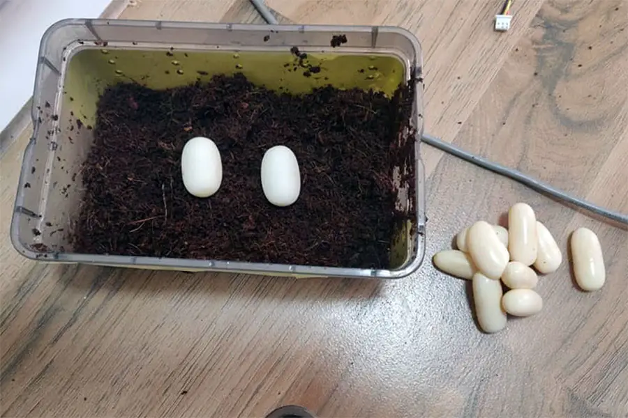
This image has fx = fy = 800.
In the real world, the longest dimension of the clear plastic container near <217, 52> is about 18.9 centimeters.
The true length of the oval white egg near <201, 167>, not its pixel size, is 2.9 centimeters.
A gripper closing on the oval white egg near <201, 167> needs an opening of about 2.0 centimeters.
